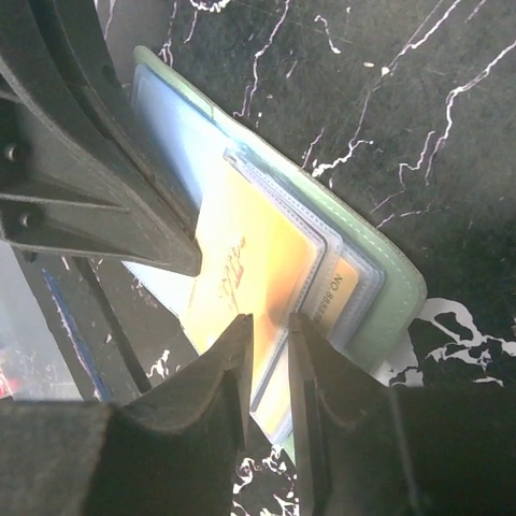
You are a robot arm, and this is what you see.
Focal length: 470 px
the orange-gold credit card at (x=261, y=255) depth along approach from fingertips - 2 centimetres.
